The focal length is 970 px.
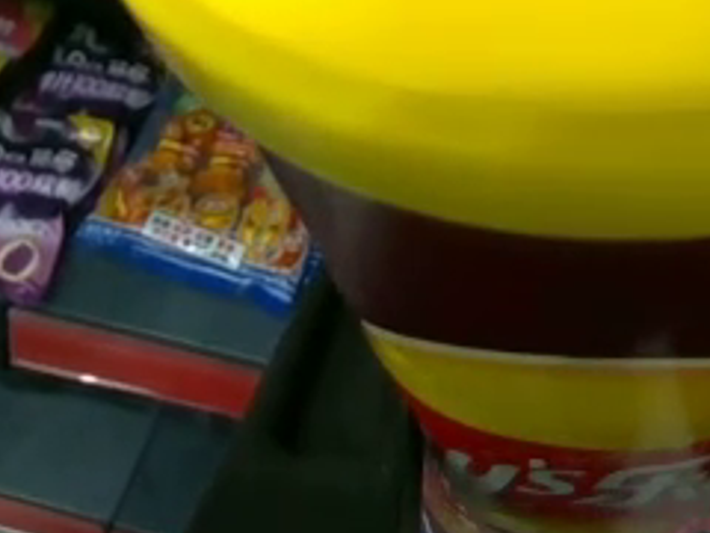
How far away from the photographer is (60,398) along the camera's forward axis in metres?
1.097

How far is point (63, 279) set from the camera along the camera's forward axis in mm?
721

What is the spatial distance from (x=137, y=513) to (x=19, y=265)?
1.343ft

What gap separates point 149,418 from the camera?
108.1 cm

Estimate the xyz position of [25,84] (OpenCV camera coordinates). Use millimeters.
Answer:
(-258, -144, 802)

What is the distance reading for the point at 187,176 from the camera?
2.386 ft

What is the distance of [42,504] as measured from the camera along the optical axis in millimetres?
1054

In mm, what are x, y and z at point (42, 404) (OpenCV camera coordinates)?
(-326, 144, 1098)

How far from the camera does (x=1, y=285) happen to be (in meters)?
0.715

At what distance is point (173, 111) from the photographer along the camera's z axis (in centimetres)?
75.7

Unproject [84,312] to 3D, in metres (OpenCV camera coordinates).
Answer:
(-0.185, 0.031, 0.710)

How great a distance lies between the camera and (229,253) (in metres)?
0.699

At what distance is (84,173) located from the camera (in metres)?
0.754
